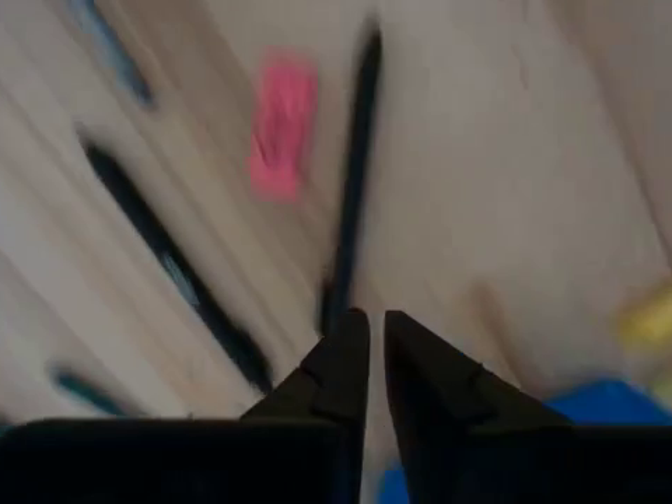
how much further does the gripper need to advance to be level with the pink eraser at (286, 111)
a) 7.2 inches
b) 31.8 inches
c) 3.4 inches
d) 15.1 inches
c) 3.4 inches
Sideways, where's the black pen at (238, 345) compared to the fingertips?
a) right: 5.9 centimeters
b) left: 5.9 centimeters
b) left: 5.9 centimeters
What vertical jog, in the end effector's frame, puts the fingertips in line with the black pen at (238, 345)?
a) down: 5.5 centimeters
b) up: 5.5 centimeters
a) down: 5.5 centimeters
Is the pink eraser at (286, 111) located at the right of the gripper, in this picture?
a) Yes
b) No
b) No
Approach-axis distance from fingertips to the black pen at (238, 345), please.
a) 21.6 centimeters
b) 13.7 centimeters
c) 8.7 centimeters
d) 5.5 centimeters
c) 8.7 centimeters
